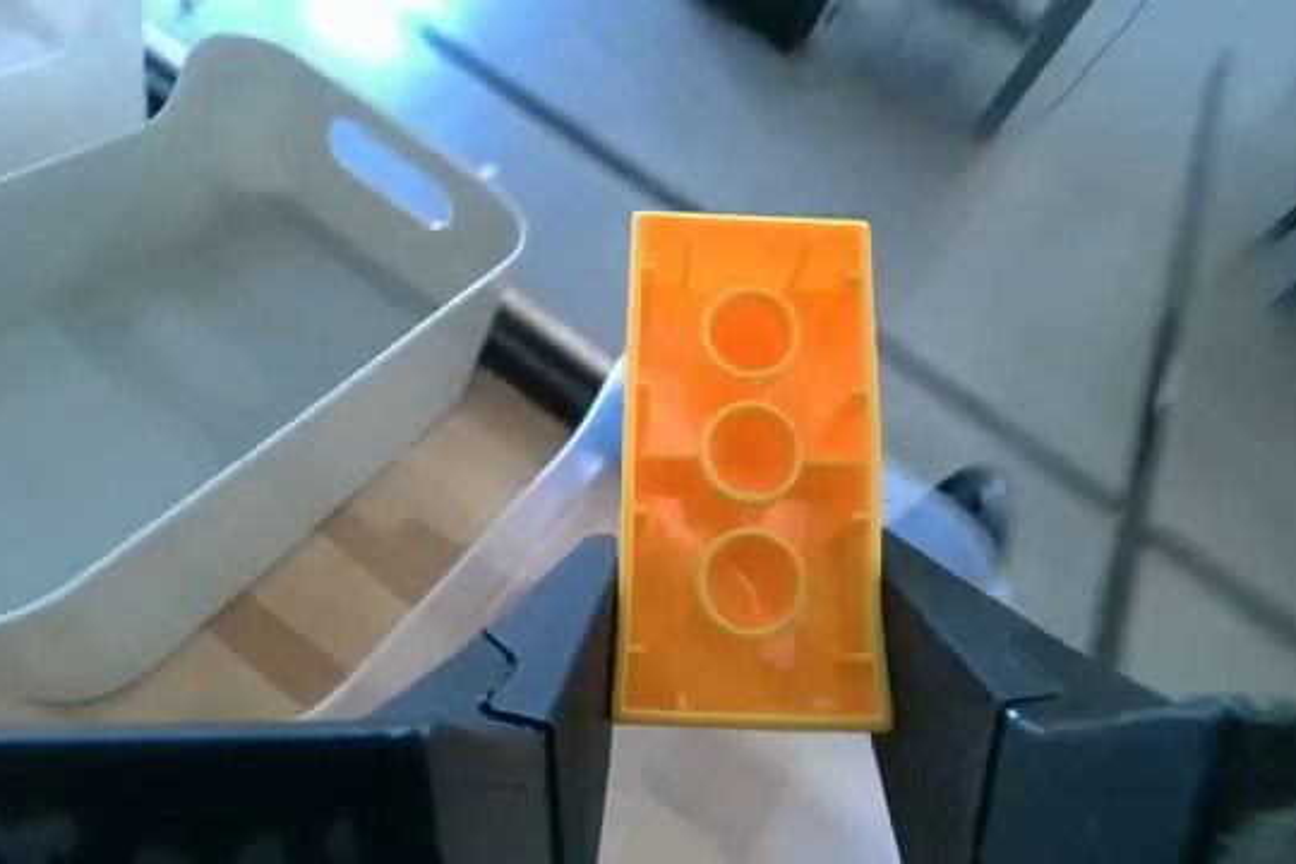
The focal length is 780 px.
[request] How wide do my fingers need to spread to hold the orange-yellow studded plastic brick?
A. 31 mm
B. 76 mm
C. 48 mm
[reply] A
[request] The length of the orange-yellow studded plastic brick is what?
A. 35 mm
B. 64 mm
[reply] B
[request] So how far away from us is the orange-yellow studded plastic brick in this picture?
A. 12 mm
B. 89 mm
C. 23 mm
D. 46 mm
[reply] B
